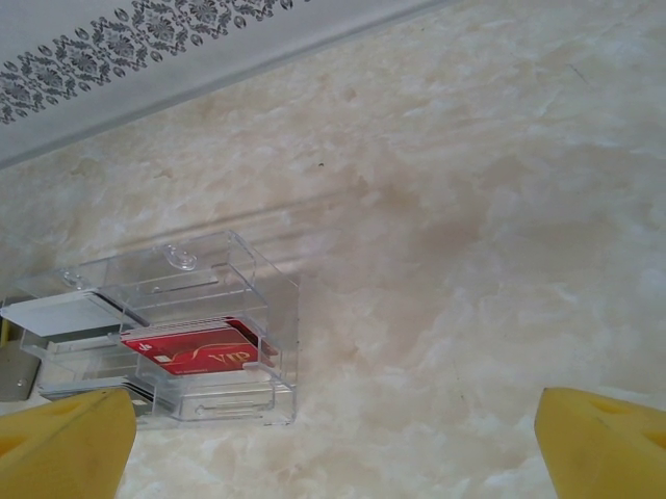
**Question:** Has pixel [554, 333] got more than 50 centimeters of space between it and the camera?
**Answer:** No

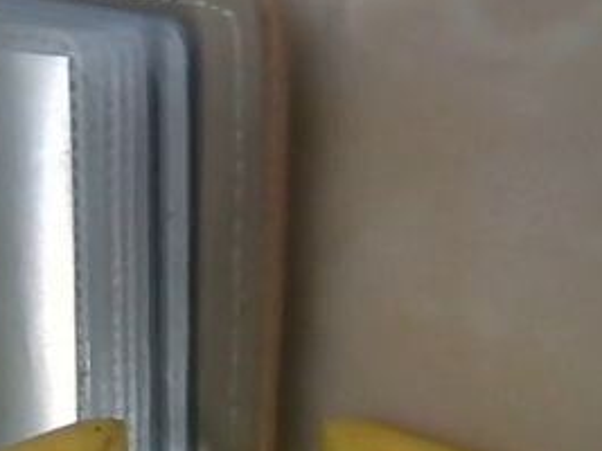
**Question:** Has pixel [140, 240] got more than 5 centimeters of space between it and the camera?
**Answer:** Yes

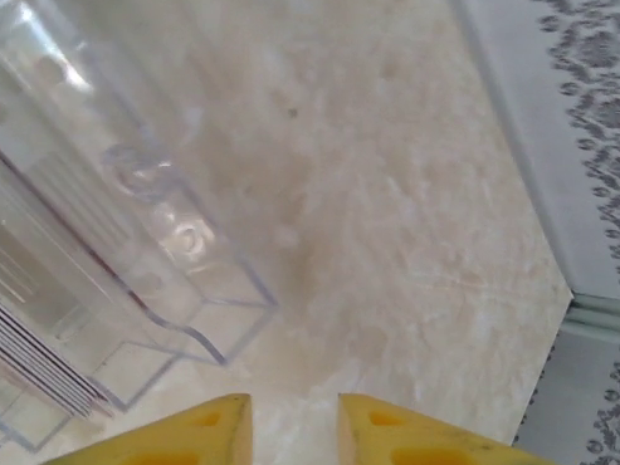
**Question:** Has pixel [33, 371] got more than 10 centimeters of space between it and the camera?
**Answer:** Yes

